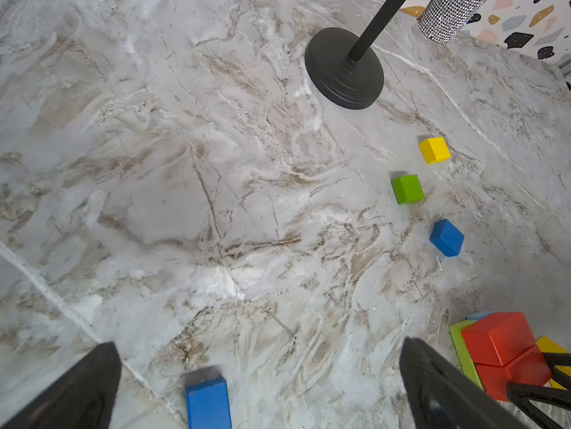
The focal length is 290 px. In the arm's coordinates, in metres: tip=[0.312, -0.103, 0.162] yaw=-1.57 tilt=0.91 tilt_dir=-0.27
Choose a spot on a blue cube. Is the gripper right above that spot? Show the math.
Blue cube: pixel (206, 396)
Where the gripper would land: (196, 342)
Gap right in the image ≈ 0.009 m
Gap up in the image ≈ -0.034 m
Image right, in the arm's axes = (cos(yaw), sin(yaw)) = (cos(-1.57), sin(-1.57)) = (0.001, -1.000)
Image up, in the arm's axes = (-sin(yaw), cos(yaw)) = (1.000, 0.001)
Move = gap right × image right + gap up × image up = 0.009 × (0.001, -1.000) + (-0.034) × (1.000, 0.001) = (-0.034, -0.009) m
New position = tip + move = (0.312, -0.103) + (-0.034, -0.009) = (0.278, -0.112) m
Length of the move = √((-0.034)² + (-0.009)²) = 0.035 m
Lined up (within 0.02 m)? 0.035 ≥ 0.02, so no
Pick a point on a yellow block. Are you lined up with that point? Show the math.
Yellow block: pixel (434, 146)
Where the gripper would land: (196, 342)
Gap right in the image ≈ 0.291 m
Gap up in the image ≈ 0.215 m
Image right, in the arm's axes = (cos(yaw), sin(yaw)) = (cos(-1.57), sin(-1.57)) = (0.001, -1.000)
Image up, in the arm's axes = (-sin(yaw), cos(yaw)) = (1.000, 0.001)
Move = gap right × image right + gap up × image up = 0.291 × (0.001, -1.000) + 0.215 × (1.000, 0.001) = (0.215, -0.291) m
New position = tip + move = (0.312, -0.103) + (0.215, -0.291) = (0.527, -0.394) m
Length of the move = √(0.215² + (-0.291)²) = 0.362 m
Lined up (within 0.02 m)? 0.362 ≥ 0.02, so no
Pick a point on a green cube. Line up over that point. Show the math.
Green cube: pixel (406, 185)
Where the gripper would land: (196, 342)
Gap right in the image ≈ 0.231 m
Gap up in the image ≈ 0.153 m
Image right, in the arm's axes = (cos(yaw), sin(yaw)) = (cos(-1.57), sin(-1.57)) = (0.001, -1.000)
Image up, in the arm's axes = (-sin(yaw), cos(yaw)) = (1.000, 0.001)
Move = gap right × image right + gap up × image up = 0.231 × (0.001, -1.000) + 0.153 × (1.000, 0.001) = (0.153, -0.231) m
New position = tip + move = (0.312, -0.103) + (0.153, -0.231) = (0.465, -0.334) m
Length of the move = √(0.153² + (-0.231)²) = 0.277 m
Already lined up (within 0.02 m)? 0.277 ≥ 0.02, so no
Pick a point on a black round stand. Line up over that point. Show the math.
Black round stand: pixel (347, 81)
Where the gripper would land: (196, 342)
Gap right in the image ≈ 0.161 m
Gap up in the image ≈ 0.275 m
Image right, in the arm's axes = (cos(yaw), sin(yaw)) = (cos(-1.57), sin(-1.57)) = (0.001, -1.000)
Image up, in the arm's axes = (-sin(yaw), cos(yaw)) = (1.000, 0.001)
Move = gap right × image right + gap up × image up = 0.161 × (0.001, -1.000) + 0.275 × (1.000, 0.001) = (0.275, -0.161) m
New position = tip + move = (0.312, -0.103) + (0.275, -0.161) = (0.587, -0.264) m
Length of the move = √(0.275² + (-0.161)²) = 0.319 m
Already lined up (within 0.02 m)? 0.319 ≥ 0.02, so no
